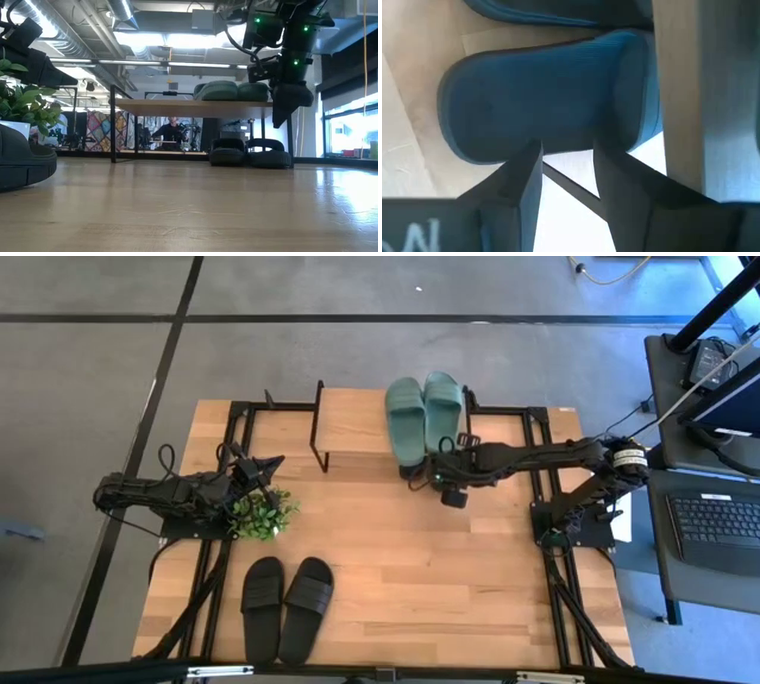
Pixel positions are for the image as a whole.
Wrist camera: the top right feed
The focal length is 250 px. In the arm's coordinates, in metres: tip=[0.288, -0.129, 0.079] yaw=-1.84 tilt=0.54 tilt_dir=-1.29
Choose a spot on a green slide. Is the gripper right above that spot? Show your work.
Green slide: pixel (545, 108)
Spot straight below the gripper: (515, 134)
Error right in the image: about 0.022 m
Error up in the image: about 0.018 m
Image right, in the arm's axes = (cos(yaw), sin(yaw)) = (cos(-1.84), sin(-1.84)) = (-0.266, -0.964)
Image up, in the arm's axes = (-sin(yaw), cos(yaw)) = (0.964, -0.266)
Move = error right * image right + error up * image up = 0.022 * (-0.266, -0.964) + 0.018 * (0.964, -0.266) = (0.011, -0.026) m
Target = tip + move = (0.288, -0.129) + (0.011, -0.026) = (0.299, -0.155) m
Length of the move = sqrt(0.011^2 + (-0.026)^2) = 0.028 m
Lined up (within 0.02 m)? 0.028 >= 0.02, so no
